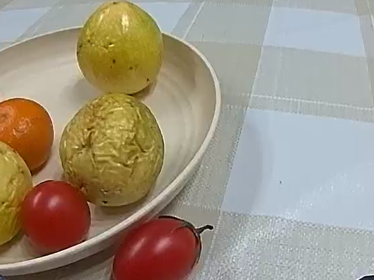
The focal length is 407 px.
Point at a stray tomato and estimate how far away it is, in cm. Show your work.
Position in the image: (155, 255)
Edge pixels: (121, 241), (192, 269)
Apparent size = √((192 − 121)² + (269 − 241)²) = 76 px
Real size ≈ 3.3 cm
Distance = focal length × real size ÷ apparent size = 407 × 3.3 ÷ 76 = 17.7 cm
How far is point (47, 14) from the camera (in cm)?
41.1
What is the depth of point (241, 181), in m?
0.221
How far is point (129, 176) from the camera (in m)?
0.185
